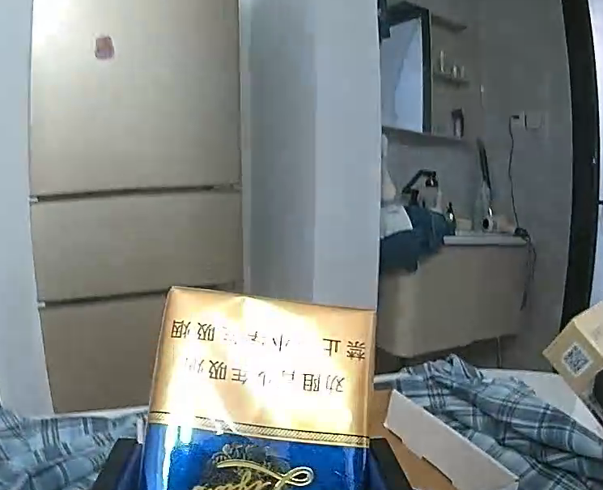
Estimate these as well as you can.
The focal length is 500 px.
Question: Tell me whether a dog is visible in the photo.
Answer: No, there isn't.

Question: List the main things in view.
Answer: In view are a blue and gold pack, a refrigerator, plaid fabric, a cardboard-like box with a square code, a mirror, and a sink counter with a faucet and bottles.

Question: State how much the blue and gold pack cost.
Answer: Can't tell from the photo.

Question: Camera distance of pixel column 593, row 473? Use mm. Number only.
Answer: 327

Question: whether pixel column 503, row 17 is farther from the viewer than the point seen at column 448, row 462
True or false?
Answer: true

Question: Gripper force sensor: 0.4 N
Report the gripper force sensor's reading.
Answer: The gripper force sensor reads 0.4 N.

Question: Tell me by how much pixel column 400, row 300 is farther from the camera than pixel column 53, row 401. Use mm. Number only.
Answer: 592

